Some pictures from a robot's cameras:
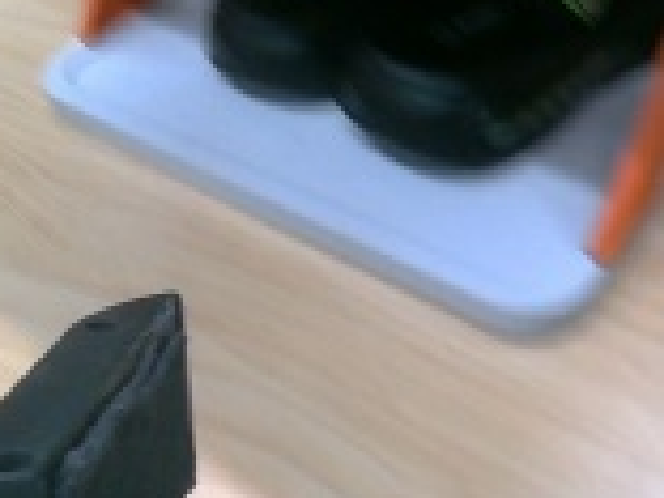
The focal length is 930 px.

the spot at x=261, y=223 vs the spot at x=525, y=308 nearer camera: spot at x=525, y=308
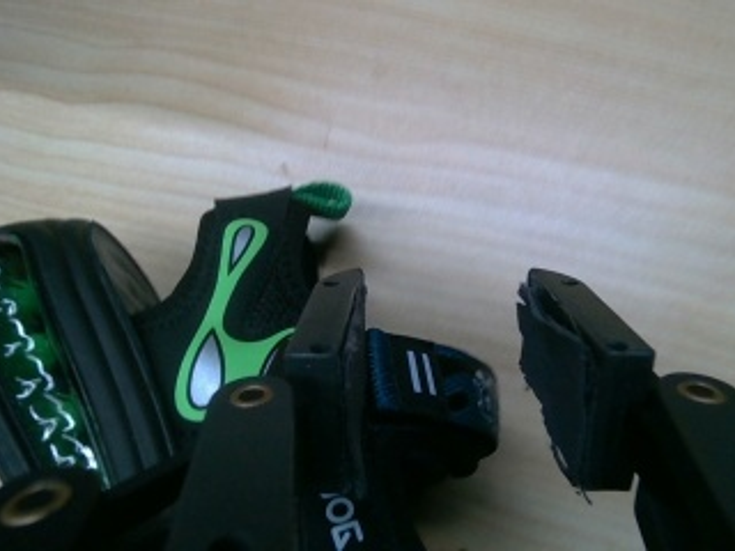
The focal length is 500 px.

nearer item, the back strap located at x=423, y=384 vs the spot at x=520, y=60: back strap located at x=423, y=384
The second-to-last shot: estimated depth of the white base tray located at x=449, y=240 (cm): 29
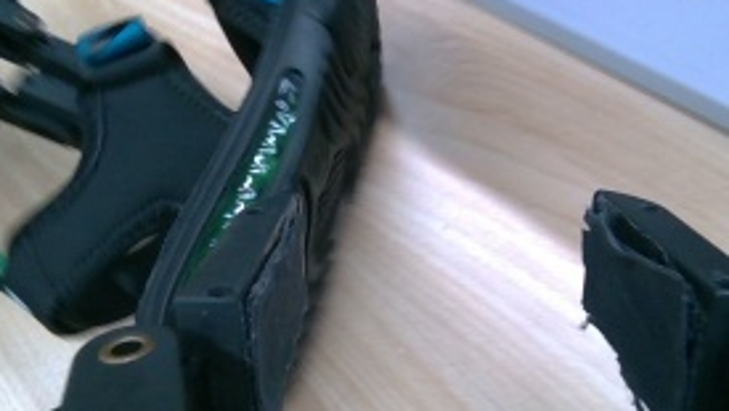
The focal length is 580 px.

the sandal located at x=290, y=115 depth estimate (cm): 16
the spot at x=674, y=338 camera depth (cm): 7
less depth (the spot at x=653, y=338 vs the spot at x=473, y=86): spot at x=653, y=338
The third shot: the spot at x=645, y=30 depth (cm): 24
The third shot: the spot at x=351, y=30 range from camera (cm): 18
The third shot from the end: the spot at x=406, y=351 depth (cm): 28
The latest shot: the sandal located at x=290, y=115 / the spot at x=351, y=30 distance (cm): 4
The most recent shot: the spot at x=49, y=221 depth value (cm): 18
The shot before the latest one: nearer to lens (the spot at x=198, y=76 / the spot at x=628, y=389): spot at x=628, y=389
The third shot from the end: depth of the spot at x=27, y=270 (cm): 32
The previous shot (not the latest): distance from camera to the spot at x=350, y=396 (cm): 8
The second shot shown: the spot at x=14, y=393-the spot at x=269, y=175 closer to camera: spot at x=14, y=393
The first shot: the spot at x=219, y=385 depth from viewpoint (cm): 28
